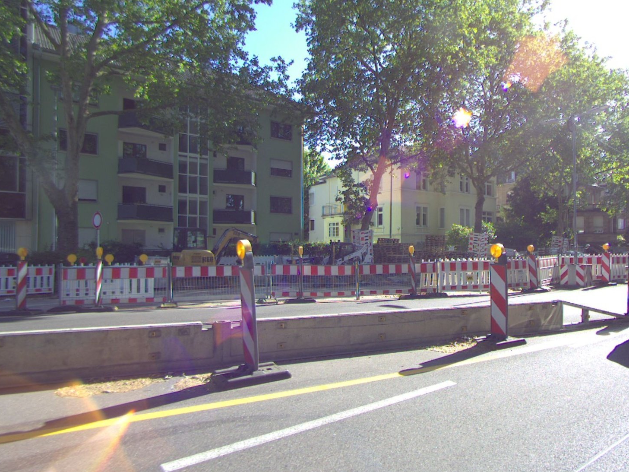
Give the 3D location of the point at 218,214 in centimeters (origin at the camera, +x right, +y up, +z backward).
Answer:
(-684, 148, -3054)

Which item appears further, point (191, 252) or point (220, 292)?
point (191, 252)

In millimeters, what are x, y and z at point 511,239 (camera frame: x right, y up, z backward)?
(20658, -348, -43768)

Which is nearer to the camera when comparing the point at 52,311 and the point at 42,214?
the point at 52,311

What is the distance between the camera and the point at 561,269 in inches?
603

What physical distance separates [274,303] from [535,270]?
30.6 ft

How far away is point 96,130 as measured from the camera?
2634 cm

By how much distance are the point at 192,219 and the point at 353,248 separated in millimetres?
14626

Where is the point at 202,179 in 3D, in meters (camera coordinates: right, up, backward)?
(-8.09, 3.91, -31.03)

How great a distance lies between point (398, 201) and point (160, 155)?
22317 millimetres

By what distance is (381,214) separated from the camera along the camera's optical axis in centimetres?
4329

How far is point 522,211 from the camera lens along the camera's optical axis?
4640cm

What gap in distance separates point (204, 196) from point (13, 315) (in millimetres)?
21631

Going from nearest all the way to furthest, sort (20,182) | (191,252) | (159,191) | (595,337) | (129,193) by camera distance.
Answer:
(595,337), (191,252), (20,182), (159,191), (129,193)

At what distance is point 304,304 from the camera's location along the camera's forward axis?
9993 millimetres

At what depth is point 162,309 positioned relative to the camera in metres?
10.5

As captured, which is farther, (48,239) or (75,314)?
(48,239)

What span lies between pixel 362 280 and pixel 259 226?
15388 millimetres

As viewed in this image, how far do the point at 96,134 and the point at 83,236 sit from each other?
5.98 metres

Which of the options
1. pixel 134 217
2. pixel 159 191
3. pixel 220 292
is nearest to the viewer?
pixel 220 292

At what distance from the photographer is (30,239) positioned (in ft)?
80.0

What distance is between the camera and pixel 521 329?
23.1 ft

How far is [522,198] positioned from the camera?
155ft
